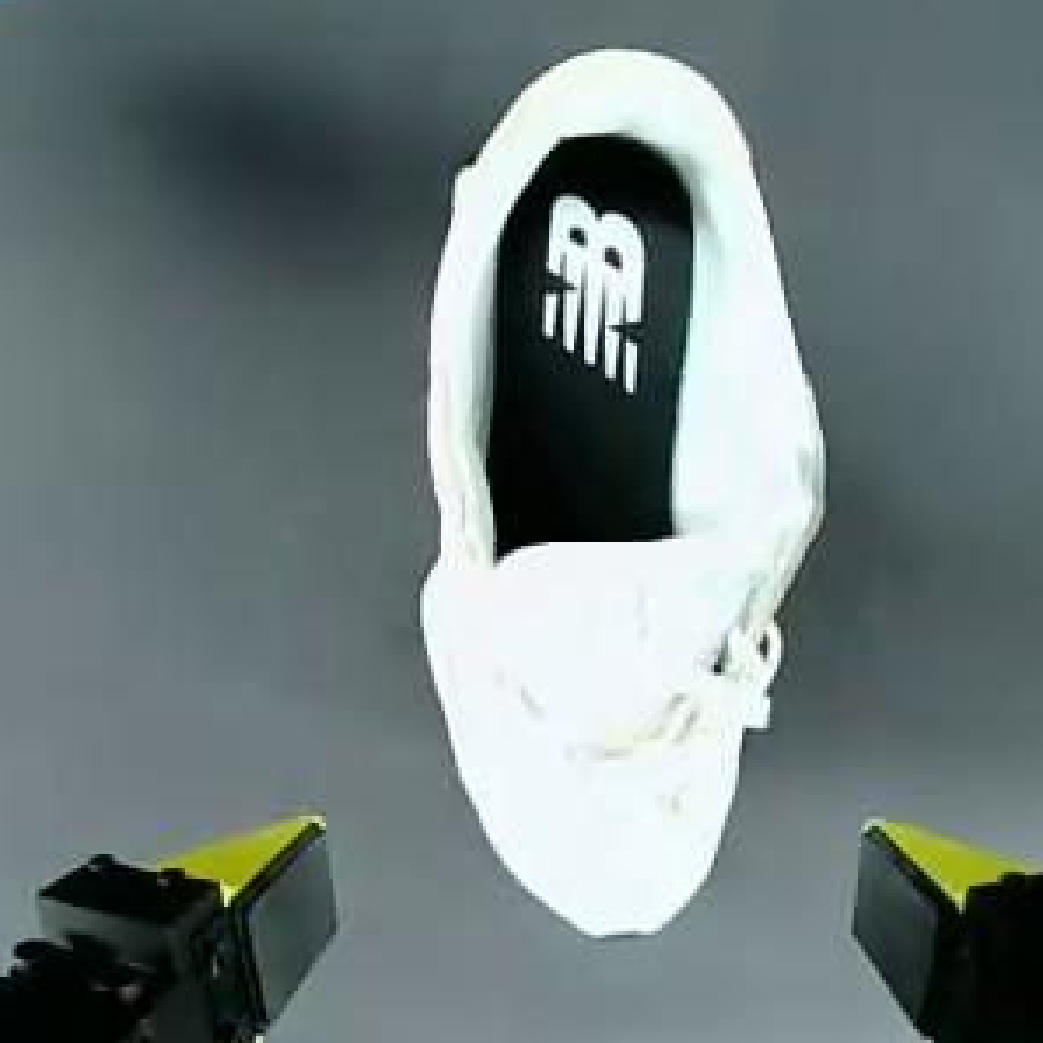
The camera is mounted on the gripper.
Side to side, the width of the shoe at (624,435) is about 9.1 centimetres.
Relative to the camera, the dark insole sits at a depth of 20.6 centimetres.
